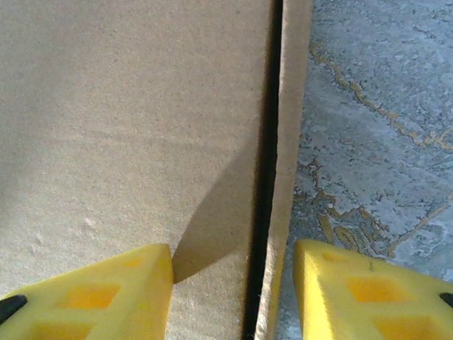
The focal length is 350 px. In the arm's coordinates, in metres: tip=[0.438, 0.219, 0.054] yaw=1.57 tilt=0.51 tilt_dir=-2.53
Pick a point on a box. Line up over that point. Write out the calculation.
Box: pixel (123, 86)
Spot straight below the gripper: (236, 253)
Error right in the image ≈ -0.038 m
Error up in the image ≈ 0.048 m
Image right, in the arm's axes = (cos(yaw), sin(yaw)) = (cos(1.57), sin(1.57)) = (0.001, 1.000)
Image up, in the arm's axes = (-sin(yaw), cos(yaw)) = (-1.000, 0.001)
Move = error right × image right + error up × image up = -0.038 × (0.001, 1.000) + 0.048 × (-1.000, 0.001) = (-0.048, -0.038) m
Target = tip + move = (0.438, 0.219) + (-0.048, -0.038) = (0.390, 0.181) m
Distance to move = √((-0.048)² + (-0.038)²) = 0.061 m
Lined up already (within 0.02 m)? 0.061 ≥ 0.02, so no
